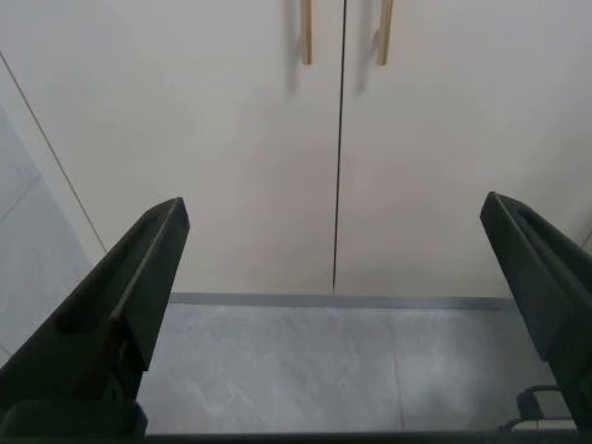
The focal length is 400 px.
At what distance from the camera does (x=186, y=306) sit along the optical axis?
0.877m

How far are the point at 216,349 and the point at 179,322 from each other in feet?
0.350

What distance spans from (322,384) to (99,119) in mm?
570

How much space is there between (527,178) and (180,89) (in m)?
0.454

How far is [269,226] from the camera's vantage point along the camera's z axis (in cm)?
62.0

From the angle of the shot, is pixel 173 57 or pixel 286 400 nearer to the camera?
pixel 173 57

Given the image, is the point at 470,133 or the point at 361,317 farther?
the point at 361,317

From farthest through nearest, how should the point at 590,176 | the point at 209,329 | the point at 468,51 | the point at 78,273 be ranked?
the point at 209,329 → the point at 78,273 → the point at 590,176 → the point at 468,51

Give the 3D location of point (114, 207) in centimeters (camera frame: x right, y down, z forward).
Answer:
(-27.5, -2.1, 61.2)

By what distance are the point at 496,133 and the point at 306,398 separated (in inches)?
21.24

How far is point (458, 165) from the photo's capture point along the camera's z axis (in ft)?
1.706

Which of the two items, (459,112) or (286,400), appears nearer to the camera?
(459,112)

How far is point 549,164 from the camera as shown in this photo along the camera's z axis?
51.1 centimetres

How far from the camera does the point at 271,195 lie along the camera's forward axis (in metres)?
0.575

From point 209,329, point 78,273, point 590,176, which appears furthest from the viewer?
point 209,329

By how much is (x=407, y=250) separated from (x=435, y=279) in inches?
3.71

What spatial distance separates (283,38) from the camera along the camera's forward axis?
0.421 meters

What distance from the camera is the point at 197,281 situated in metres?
0.727

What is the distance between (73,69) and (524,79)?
50.3 cm

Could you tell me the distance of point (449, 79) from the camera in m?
0.440

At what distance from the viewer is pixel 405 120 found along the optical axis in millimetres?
479

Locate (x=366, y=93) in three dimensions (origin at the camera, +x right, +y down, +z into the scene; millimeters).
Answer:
(80, -146, 458)

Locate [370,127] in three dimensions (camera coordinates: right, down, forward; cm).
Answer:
(9.0, -11.4, 48.8)
